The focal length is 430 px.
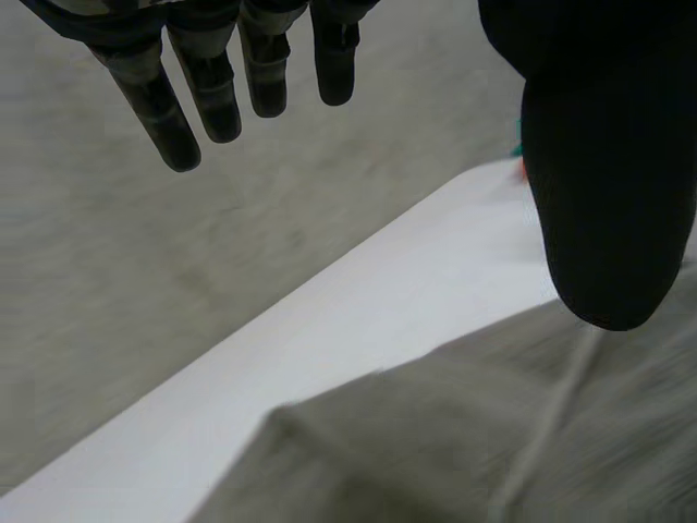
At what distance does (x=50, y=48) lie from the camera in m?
0.54

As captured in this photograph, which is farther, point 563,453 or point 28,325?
point 28,325

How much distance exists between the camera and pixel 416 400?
314 mm

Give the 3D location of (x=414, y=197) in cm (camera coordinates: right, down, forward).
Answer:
(13.2, -13.7, 87.0)

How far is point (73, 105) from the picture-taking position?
54.9 cm

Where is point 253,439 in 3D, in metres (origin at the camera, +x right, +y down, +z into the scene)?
(-0.083, 0.150, 0.366)

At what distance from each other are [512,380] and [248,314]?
0.48 m

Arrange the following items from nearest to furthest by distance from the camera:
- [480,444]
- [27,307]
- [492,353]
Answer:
[480,444]
[492,353]
[27,307]

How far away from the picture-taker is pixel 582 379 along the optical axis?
0.26 metres

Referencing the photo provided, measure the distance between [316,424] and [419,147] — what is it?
671 mm

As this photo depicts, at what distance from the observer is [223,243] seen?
2.162ft

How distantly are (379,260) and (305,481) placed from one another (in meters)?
0.40

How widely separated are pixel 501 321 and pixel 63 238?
53.5 centimetres

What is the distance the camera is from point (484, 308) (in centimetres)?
38.6

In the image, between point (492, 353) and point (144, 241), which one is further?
point (144, 241)

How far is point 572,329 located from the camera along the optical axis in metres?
0.31

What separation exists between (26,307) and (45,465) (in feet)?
0.66

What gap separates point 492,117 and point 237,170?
2.112ft

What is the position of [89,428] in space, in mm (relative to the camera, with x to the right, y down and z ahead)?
(-344, 217, 561)

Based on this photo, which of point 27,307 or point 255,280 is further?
point 255,280

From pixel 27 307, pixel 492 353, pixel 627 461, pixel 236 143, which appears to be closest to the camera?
pixel 627 461

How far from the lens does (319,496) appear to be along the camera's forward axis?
27.1 cm

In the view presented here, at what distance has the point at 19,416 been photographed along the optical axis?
520 millimetres
